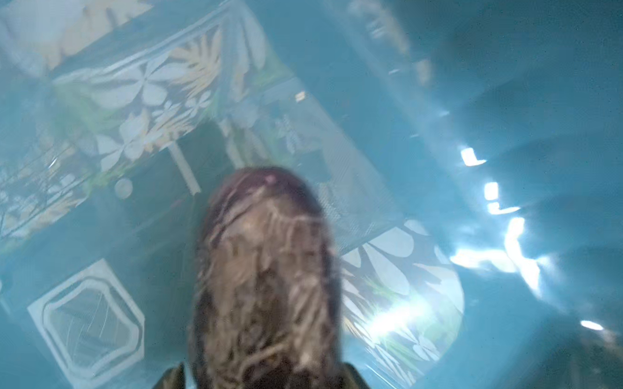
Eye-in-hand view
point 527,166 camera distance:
0.121 meters
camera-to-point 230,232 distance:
0.075 meters
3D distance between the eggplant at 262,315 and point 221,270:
0.014 meters
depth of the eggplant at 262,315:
0.073 meters
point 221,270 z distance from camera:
0.074 meters
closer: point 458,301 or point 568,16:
point 568,16
